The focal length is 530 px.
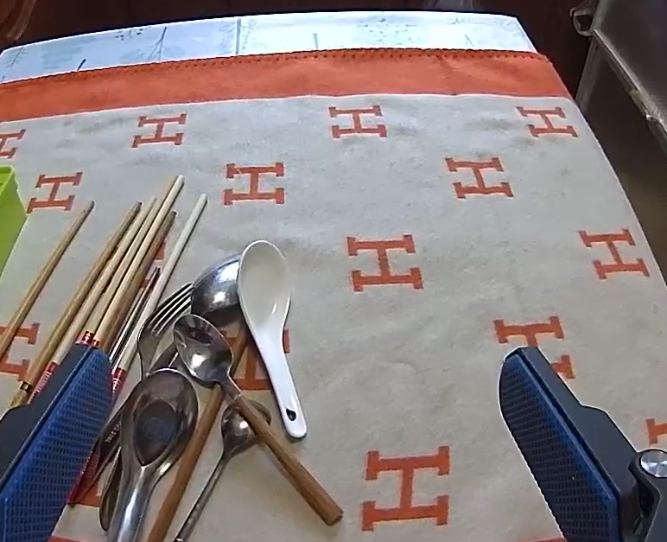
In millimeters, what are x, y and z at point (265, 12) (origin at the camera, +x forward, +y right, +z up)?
(971, -134, 518)

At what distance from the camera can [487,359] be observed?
311 millimetres

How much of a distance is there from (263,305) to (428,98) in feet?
0.84

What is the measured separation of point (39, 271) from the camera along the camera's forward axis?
1.160ft

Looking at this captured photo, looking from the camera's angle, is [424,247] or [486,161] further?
[486,161]

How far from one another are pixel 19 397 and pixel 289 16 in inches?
19.23

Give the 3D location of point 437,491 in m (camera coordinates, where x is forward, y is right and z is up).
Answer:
(0.265, 0.057, -0.120)

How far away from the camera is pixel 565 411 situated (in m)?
0.09

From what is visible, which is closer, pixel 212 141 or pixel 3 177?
pixel 3 177

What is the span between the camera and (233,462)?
277 millimetres

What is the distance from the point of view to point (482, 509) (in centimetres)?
25.7

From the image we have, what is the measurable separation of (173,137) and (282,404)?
10.37 inches

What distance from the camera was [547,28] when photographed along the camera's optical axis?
101.1 centimetres

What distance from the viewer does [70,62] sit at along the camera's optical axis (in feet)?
1.72

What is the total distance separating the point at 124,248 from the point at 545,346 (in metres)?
0.30

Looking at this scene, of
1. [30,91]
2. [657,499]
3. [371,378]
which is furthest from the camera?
[30,91]

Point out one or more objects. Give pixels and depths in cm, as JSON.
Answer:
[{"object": "white spoon", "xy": [270, 313], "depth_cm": 33.0}]

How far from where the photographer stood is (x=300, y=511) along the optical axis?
0.856ft
